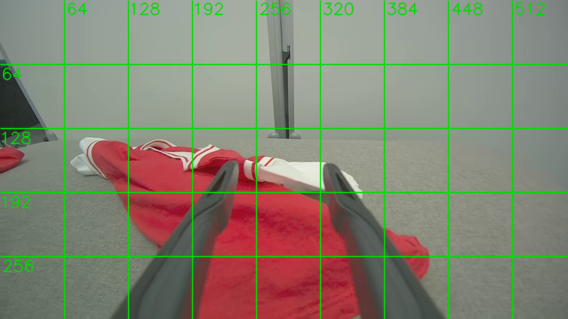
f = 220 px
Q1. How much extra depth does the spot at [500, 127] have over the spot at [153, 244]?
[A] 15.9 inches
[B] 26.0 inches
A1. A

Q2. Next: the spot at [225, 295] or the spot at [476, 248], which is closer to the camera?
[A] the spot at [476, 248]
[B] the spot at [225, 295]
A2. B

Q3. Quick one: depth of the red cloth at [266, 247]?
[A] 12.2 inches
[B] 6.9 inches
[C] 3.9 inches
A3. B

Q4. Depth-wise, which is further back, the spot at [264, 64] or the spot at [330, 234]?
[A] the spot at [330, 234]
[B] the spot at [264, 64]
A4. B

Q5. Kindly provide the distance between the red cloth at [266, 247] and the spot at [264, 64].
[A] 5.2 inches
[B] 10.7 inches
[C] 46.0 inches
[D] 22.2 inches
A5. D

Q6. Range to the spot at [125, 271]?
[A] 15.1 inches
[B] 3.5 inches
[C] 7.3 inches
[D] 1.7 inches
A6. C

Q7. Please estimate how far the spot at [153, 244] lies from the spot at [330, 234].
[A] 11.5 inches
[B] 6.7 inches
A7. B

